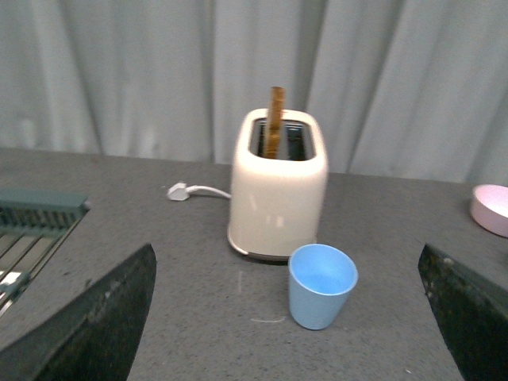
| the cup at column 323, row 274 vertical displacement from fingertip boresight, wrist camera | 23 cm down. |
| forward gap from fingertips along the gripper's pointing direction to the cup at column 323, row 274 | 23 cm. |
| the cup at column 323, row 274 left/right of gripper | Right. |
